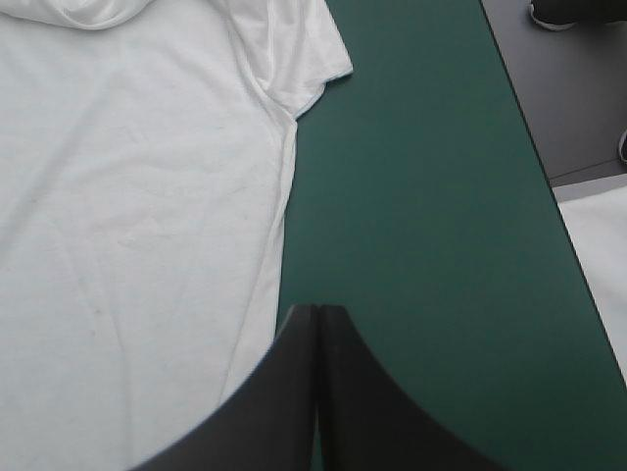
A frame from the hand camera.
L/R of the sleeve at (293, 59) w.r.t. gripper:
left
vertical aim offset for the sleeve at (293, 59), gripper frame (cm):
up 5.1
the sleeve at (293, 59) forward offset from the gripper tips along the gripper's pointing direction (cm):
30.7
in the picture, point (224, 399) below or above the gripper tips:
below
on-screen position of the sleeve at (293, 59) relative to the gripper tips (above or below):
above
